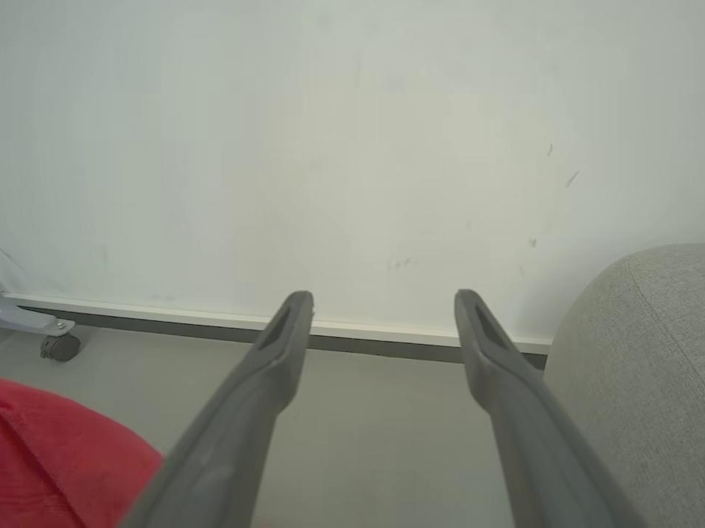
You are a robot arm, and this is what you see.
When the point at (357, 383) and the point at (280, 107) are compared by camera distance, the farther is the point at (357, 383).
The distance separating the point at (244, 113) and the point at (491, 137) is roughly 322 mm.
The point at (672, 461) sits 183 mm from the camera.
The distance of the point at (357, 383) from the point at (672, 461) is about 482 mm.
